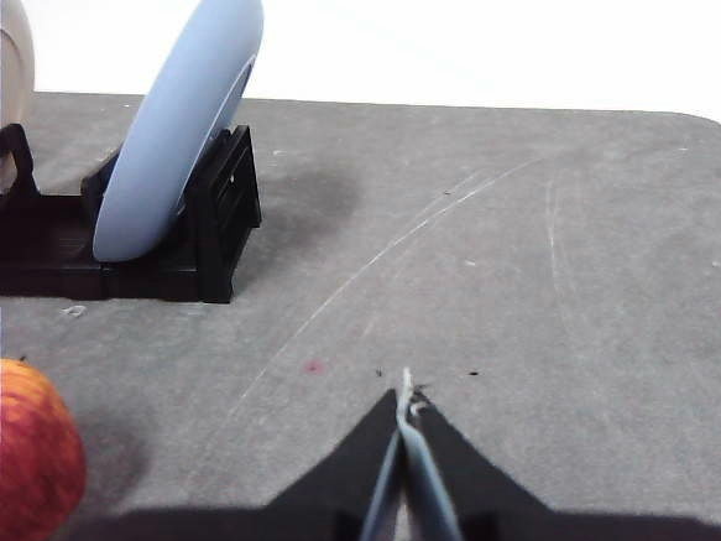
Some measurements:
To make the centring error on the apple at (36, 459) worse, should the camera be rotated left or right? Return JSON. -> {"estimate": "right"}
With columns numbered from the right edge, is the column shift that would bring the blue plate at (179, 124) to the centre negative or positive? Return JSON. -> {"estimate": "negative"}
